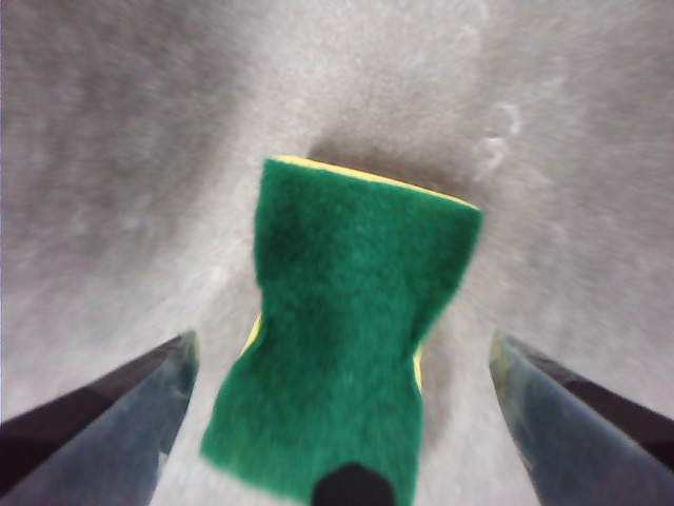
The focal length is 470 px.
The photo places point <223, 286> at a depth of 0.183 meters.
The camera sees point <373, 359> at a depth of 0.144 meters.
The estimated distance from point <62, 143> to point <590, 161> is 0.197 meters.
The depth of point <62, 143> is 0.185 meters.
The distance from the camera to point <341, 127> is 0.176 meters.
